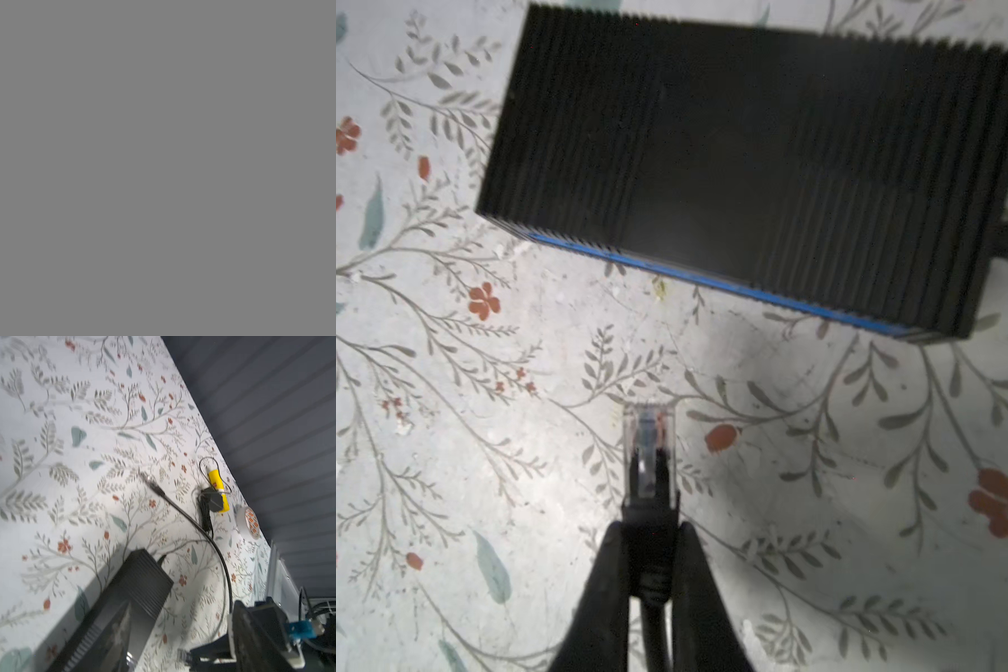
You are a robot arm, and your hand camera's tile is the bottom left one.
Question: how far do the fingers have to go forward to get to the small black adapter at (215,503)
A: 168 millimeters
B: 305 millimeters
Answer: B

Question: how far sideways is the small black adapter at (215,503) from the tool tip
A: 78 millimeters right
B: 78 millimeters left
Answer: A

